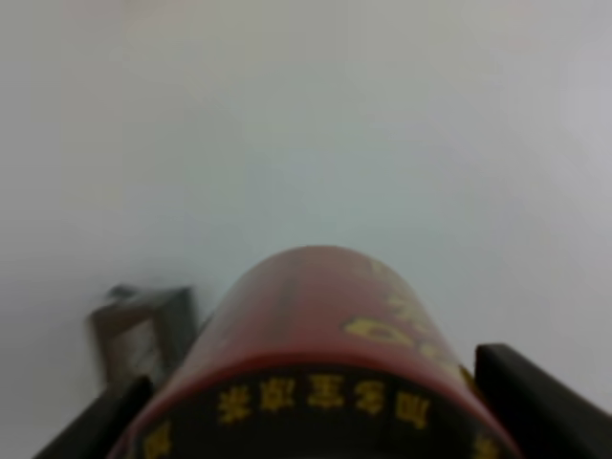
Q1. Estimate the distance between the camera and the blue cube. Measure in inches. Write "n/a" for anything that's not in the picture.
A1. n/a

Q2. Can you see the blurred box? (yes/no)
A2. yes

